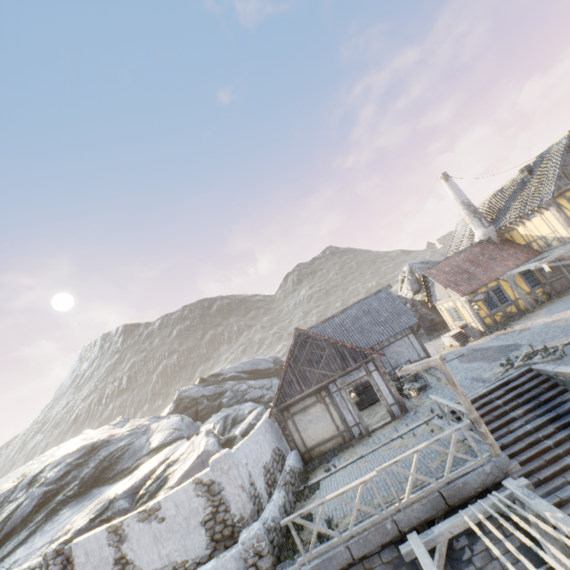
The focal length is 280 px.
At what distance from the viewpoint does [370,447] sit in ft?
40.3

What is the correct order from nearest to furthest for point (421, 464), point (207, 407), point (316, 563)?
point (316, 563) < point (421, 464) < point (207, 407)

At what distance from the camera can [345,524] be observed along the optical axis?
844cm

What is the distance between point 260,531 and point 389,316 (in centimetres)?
1496

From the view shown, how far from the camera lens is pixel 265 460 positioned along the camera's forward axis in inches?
459

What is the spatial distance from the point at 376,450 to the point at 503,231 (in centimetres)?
1964

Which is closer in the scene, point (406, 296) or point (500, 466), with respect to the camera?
point (500, 466)

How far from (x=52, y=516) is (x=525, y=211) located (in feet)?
111

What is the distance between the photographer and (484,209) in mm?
25188

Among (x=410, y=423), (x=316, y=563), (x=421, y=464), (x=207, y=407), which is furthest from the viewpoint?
(x=207, y=407)

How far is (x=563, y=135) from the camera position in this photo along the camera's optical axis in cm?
1789

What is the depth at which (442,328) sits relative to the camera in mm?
27203

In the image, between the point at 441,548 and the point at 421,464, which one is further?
the point at 421,464

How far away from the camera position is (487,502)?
6.97 meters

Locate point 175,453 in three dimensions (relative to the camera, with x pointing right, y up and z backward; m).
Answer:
(-6.20, -9.60, -16.20)

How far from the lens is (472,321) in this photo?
20047 millimetres

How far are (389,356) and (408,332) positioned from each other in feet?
6.84

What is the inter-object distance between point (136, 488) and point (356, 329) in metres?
15.8

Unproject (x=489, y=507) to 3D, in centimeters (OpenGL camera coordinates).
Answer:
(494, -537, -689)

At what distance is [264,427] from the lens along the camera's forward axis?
13.1 meters

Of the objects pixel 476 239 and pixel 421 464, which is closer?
pixel 421 464

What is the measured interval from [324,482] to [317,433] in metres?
2.48

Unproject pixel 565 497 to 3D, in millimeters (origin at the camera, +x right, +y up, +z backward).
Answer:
(8162, -6190, -8305)
